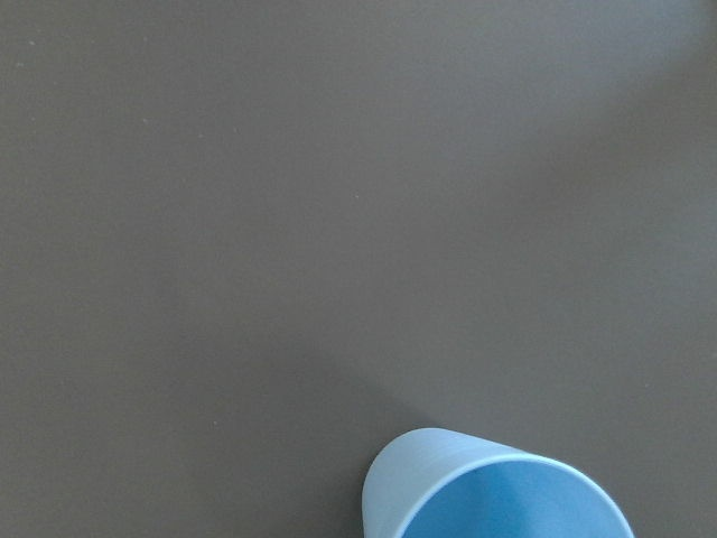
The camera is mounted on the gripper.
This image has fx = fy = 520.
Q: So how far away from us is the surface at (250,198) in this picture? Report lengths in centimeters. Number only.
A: 22.1
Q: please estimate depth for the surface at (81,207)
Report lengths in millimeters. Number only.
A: 209
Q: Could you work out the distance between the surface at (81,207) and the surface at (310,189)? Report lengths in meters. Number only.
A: 0.093
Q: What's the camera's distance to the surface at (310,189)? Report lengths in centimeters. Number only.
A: 22.5
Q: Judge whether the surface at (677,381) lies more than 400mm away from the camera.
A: no
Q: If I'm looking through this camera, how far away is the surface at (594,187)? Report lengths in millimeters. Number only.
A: 248
